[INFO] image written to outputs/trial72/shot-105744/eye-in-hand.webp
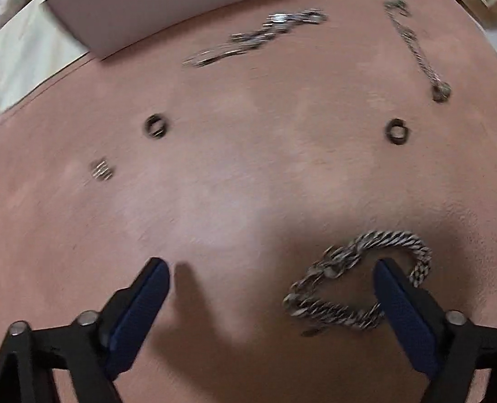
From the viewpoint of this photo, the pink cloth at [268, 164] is one hundred thirty-five millimetres away.
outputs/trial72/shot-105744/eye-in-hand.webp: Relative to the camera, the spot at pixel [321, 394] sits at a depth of one hundred thirteen millimetres.
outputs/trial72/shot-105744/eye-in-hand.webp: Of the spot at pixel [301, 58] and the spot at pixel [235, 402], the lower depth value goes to the spot at pixel [235, 402].
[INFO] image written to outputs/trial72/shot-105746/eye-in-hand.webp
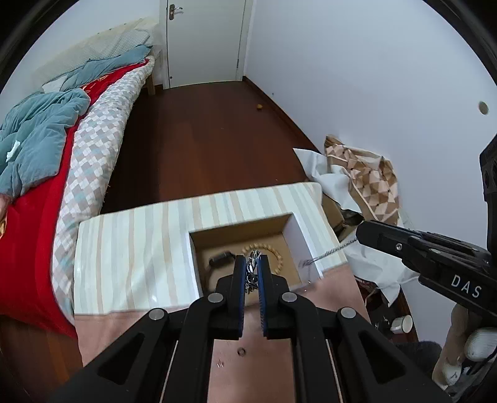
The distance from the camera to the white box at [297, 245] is three hundred thirteen millimetres.
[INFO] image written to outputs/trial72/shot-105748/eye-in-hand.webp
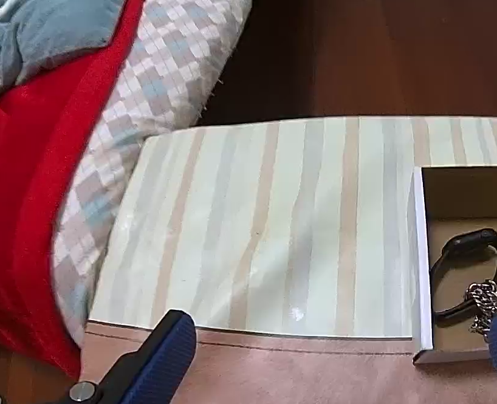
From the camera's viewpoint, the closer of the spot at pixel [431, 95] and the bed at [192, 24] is the bed at [192, 24].
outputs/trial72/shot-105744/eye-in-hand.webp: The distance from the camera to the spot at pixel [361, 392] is one hundred ten millimetres.
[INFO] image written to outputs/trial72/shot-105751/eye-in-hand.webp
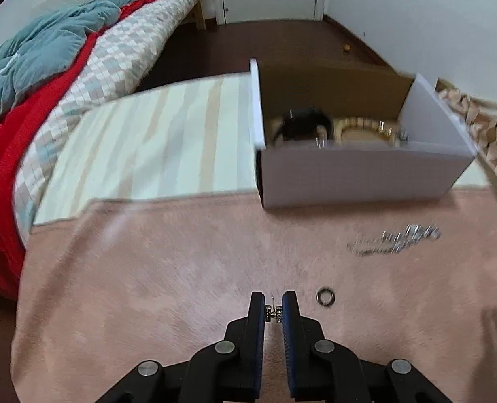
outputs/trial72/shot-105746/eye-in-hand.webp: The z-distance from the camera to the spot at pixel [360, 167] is seven hundred seventy-four millimetres.
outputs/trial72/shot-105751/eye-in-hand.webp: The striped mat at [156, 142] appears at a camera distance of two hundred forty-six millimetres.
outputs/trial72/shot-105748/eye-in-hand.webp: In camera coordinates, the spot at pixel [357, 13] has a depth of one thousand one hundred eighty-eight millimetres.
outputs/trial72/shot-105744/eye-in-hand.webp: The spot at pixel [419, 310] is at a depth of seventy-two millimetres.
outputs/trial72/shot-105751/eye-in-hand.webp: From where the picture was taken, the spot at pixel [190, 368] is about fifty-eight millimetres away.
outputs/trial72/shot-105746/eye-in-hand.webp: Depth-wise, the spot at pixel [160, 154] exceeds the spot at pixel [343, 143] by one hundred fifty-seven millimetres.
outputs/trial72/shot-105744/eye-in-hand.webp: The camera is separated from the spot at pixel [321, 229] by one hundred twenty-seven millimetres.
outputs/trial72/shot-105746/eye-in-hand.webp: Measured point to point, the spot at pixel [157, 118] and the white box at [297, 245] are one thousand five hundred twenty-seven millimetres apart.
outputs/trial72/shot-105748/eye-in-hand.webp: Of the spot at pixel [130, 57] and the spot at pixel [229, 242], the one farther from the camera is the spot at pixel [130, 57].
